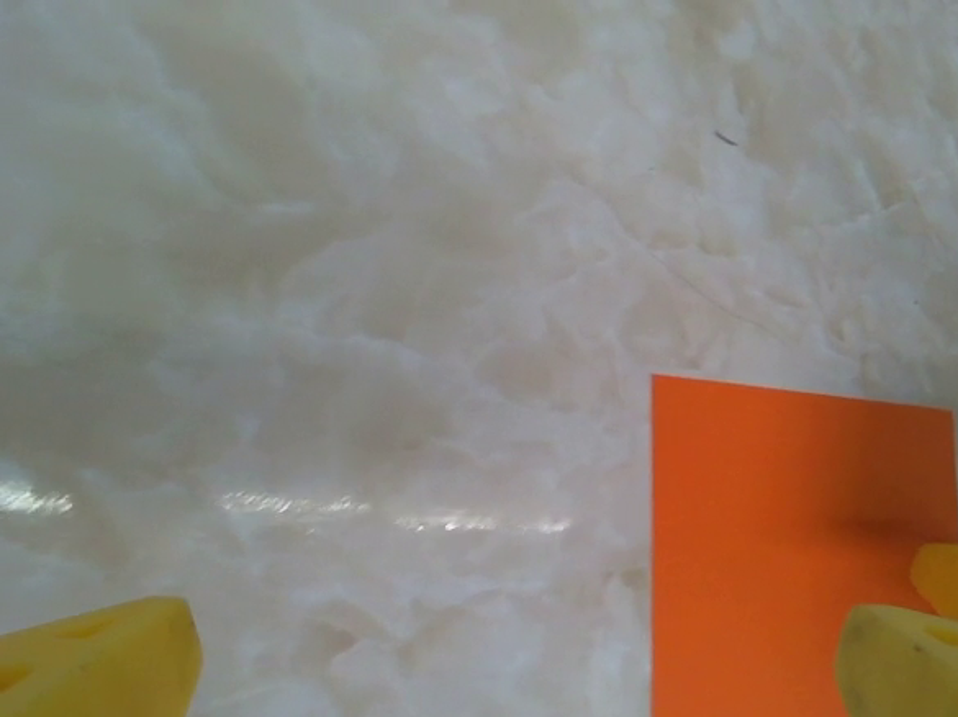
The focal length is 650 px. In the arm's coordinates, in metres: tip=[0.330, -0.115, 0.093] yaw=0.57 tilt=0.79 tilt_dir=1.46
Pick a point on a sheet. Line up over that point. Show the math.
Sheet: at (770, 559)
Where the gripper would land: (346, 569)
Offset right in the picture ≈ 0.155 m
Offset up in the picture ≈ -0.005 m
Picture right, in the arm's axes = (cos(yaw), sin(yaw)) = (cos(0.57), sin(0.57)) = (0.842, 0.540)
Picture up, in the arm's axes = (-sin(yaw), cos(yaw)) = (-0.540, 0.842)
Move = offset right · picture right + offset up · picture up = 0.155 · (0.842, 0.540) + (-0.005) · (-0.540, 0.842) = (0.133, 0.079) m
Goal = tip + move = (0.330, -0.115) + (0.133, 0.079) = (0.463, -0.036) m
Distance to move = √(0.133² + 0.079²) = 0.155 m
Lined up to begin with (within 0.02 m)? 0.155 ≥ 0.02, so no
